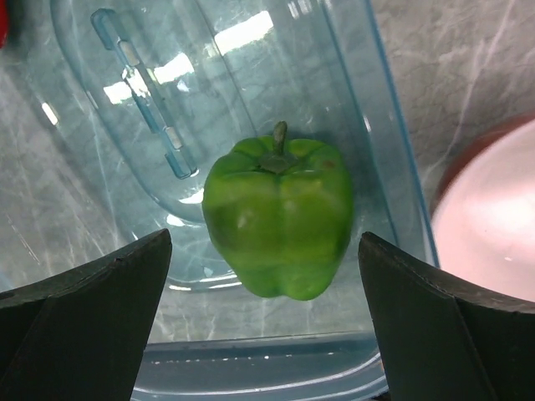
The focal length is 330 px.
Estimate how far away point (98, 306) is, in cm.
9.1
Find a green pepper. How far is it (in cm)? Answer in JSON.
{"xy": [277, 202], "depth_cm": 14.2}
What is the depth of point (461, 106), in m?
0.168
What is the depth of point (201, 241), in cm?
24.7
